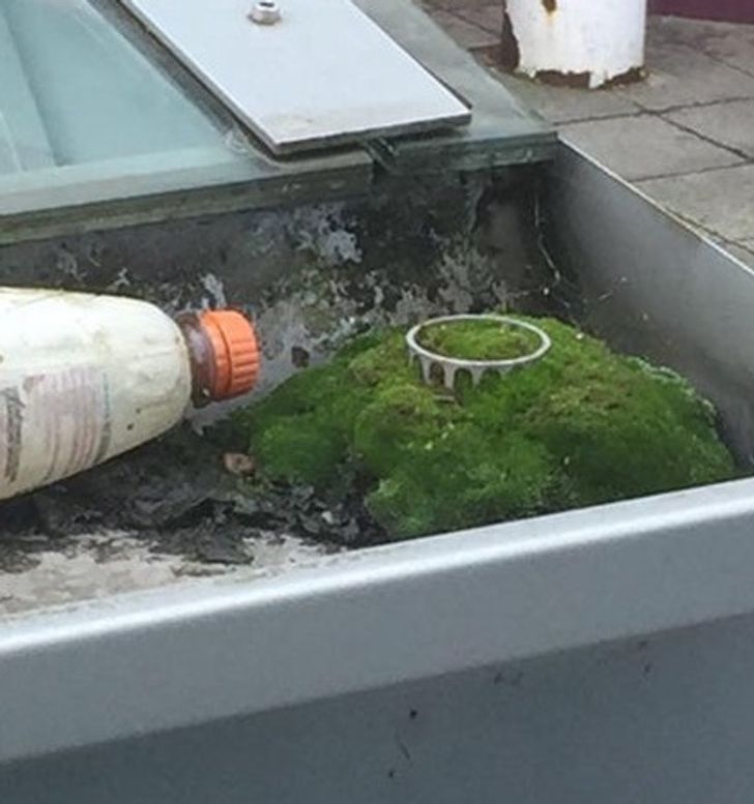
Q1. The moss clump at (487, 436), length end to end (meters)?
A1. 0.21m.

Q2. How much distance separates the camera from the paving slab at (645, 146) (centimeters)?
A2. 309cm.

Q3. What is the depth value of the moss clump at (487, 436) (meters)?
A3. 1.32m.

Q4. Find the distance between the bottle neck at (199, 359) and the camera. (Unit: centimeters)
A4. 133cm.

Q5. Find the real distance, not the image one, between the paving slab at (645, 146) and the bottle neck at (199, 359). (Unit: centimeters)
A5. 182cm.

